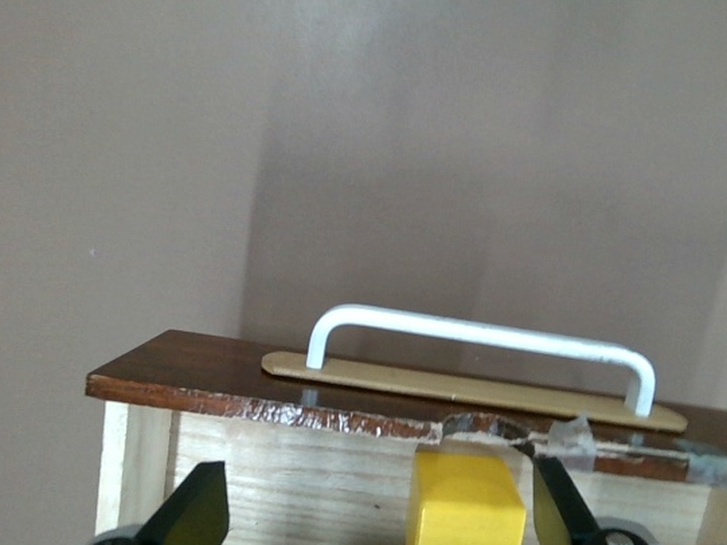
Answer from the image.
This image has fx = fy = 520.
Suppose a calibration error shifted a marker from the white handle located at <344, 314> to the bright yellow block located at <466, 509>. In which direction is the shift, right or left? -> right
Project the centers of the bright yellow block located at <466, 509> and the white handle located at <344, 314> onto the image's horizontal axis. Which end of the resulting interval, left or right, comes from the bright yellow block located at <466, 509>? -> right
